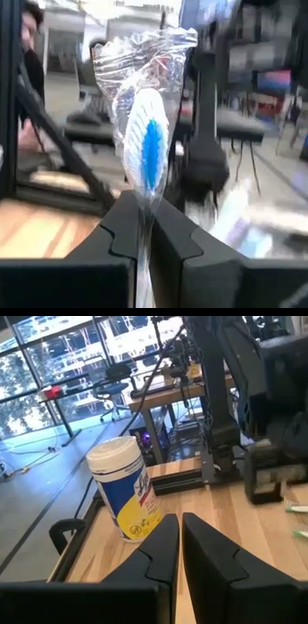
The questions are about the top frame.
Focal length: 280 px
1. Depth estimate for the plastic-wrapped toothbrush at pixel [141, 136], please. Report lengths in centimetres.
9.1 cm.
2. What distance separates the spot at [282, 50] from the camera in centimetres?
21.5 cm.
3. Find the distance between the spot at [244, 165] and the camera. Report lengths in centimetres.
399.7 cm.
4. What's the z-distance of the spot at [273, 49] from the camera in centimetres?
21.6 cm.
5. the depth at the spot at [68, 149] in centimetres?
48.0 cm.
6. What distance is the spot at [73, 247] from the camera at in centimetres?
42.9 cm.
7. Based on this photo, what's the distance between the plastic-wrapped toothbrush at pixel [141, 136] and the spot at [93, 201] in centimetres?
48.4 cm.
